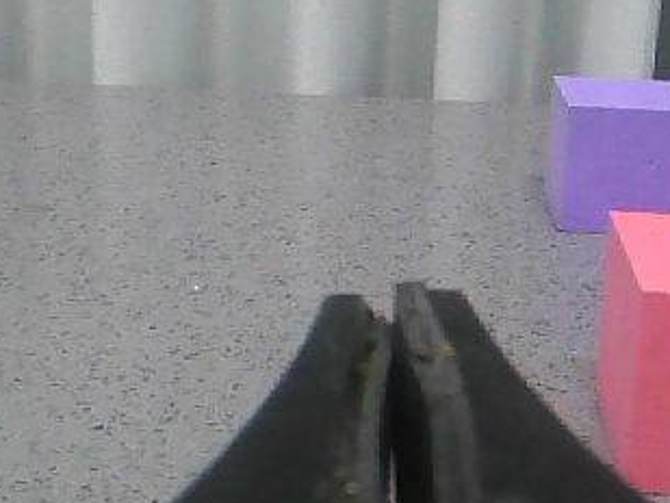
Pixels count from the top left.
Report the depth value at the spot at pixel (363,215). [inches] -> 19.8 inches
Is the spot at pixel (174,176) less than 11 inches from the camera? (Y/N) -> N
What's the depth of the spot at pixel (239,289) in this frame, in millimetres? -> 424 millimetres
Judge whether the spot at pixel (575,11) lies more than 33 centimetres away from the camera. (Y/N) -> Y
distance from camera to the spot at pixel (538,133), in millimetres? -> 639 millimetres
